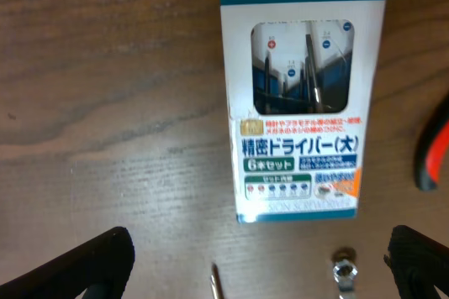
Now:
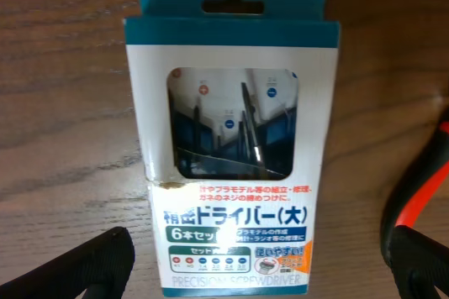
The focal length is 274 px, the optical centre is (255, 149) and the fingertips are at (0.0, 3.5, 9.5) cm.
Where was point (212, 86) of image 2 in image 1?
[278, 41]
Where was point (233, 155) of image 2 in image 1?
[296, 97]
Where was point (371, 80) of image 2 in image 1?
[407, 30]
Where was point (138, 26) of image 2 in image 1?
out of view
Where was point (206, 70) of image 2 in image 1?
[276, 26]
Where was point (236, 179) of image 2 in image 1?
[303, 113]
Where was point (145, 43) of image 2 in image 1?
[235, 3]
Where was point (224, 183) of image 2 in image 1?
[293, 117]
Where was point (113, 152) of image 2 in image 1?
[193, 104]
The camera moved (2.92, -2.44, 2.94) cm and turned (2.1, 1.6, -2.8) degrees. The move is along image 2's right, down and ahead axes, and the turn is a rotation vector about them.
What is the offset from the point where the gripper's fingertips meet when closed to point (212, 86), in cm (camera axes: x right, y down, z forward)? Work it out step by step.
Same point in image 1: (278, 41)
Lens distortion: small
Corrected for the turn = (278, 41) rotated by (-2.1, -1.6, 2.8) degrees = (275, 54)
Disparity in x = 275 - 212 = 63 px
Pixels from centre = 275 - 255 = 20 px
Depth = (focal length * move right - pixels from centre * move ahead) / disparity = (274 * 2.92 - 20 * 2.94) / 63 = (800.08 - 58.8) / 63 = 741.28 / 63 = 11.8 cm
Right of the camera = (x - centre x) * depth / focal length = (212 - 255) * 11.8 / 274 = -1.9 cm
Down from the camera = (y - centre y) * depth / focal length = (86 - 149) * 11.8 / 274 = -2.7 cm
Offset = (right, down, depth) - fingertips = (-1.9, -2.7, 11.8) - (0.0, 3.5, 9.5) = (-1.9, -6.2, 2.3) cm
Would closing now pinch that exact spot? no
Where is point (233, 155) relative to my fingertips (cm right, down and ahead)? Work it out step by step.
Same point in image 1: (296, 97)
Lens distortion: small
Corrected for the turn = (296, 97) rotated by (-2.1, -1.6, 2.8) degrees = (290, 109)
Disparity in x = 290 - 233 = 57 px
Pixels from centre = 290 - 255 = 35 px
Depth = (focal length * move right - pixels from centre * move ahead) / disparity = (274 * 2.92 - 35 * 2.94) / 57 = (800.08 - 102.9) / 57 = 697.18 / 57 = 12.2 cm
Right of the camera = (x - centre x) * depth / focal length = (233 - 255) * 12.2 / 274 = -1.0 cm
Down from the camera = (y - centre y) * depth / focal length = (155 - 149) * 12.2 / 274 = 0.3 cm
Offset = (right, down, depth) - fingertips = (-1.0, 0.3, 12.2) - (0.0, 3.5, 9.5) = (-1.0, -3.2, 2.7) cm
Would closing now pinch that exact spot? no
